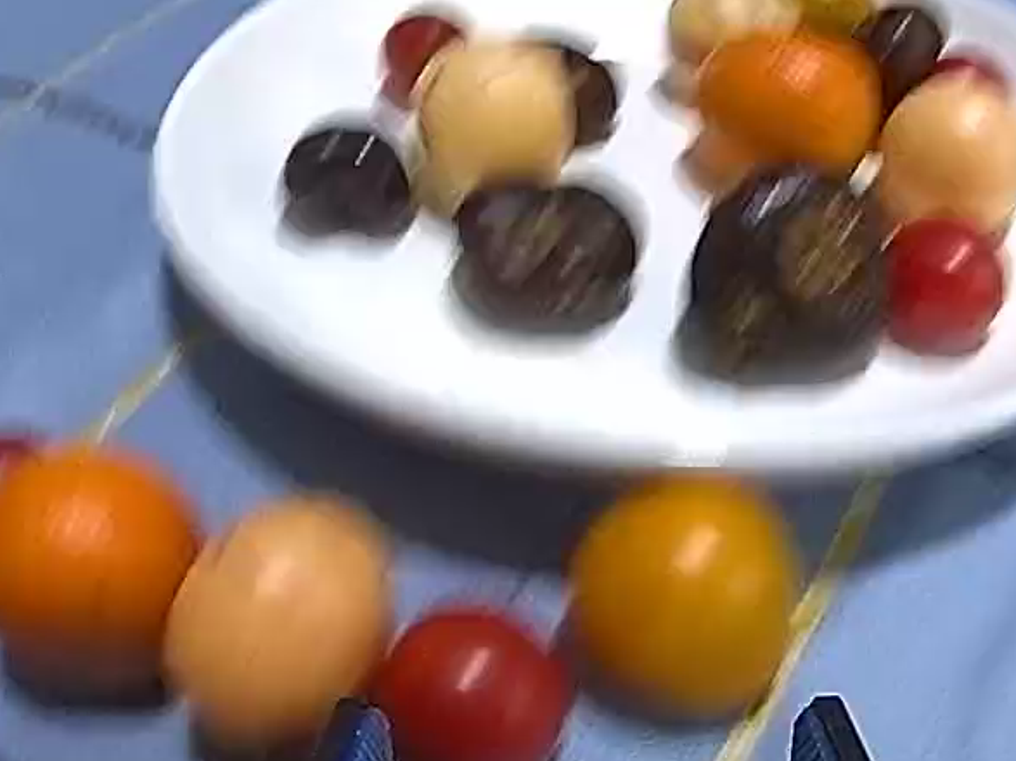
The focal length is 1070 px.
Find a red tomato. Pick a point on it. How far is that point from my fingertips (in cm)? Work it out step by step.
Where the fingertips would meet: at (603, 750), depth ≈ 12.9 cm
Red tomato: at (469, 687), depth ≈ 15.9 cm
Ahead = object depth - fingertip depth = 15.9 - 12.9 = 3.0 cm
Right of the fingertips ≈ -2.0 cm
Down from the fingertips ≈ -0.1 cm
Total distance = √(ahead² + right² + down²) = √(3.0² + (-2.0)² + (-0.1)²) = 3.6 cm
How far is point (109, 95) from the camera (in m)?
0.326
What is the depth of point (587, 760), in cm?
17.8
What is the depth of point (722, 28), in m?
0.272
